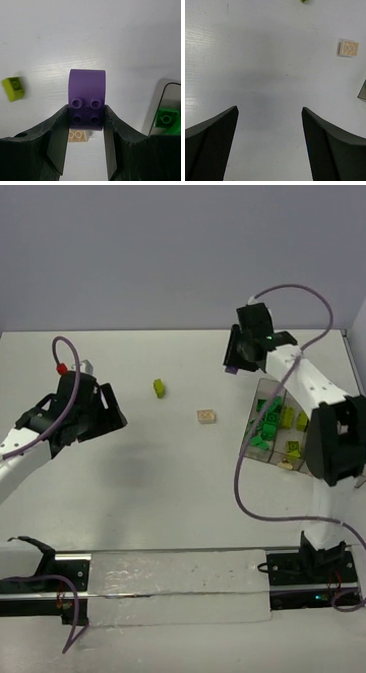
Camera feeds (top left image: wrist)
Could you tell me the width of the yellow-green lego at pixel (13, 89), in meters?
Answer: 0.035 m
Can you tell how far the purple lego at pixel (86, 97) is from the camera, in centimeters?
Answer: 13.0 cm
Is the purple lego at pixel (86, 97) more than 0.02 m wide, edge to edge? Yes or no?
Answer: yes
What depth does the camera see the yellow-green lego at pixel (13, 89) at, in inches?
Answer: 11.5 in
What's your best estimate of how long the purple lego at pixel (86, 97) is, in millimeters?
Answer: 56 mm
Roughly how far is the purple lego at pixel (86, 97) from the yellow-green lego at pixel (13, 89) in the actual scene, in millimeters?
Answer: 223 mm
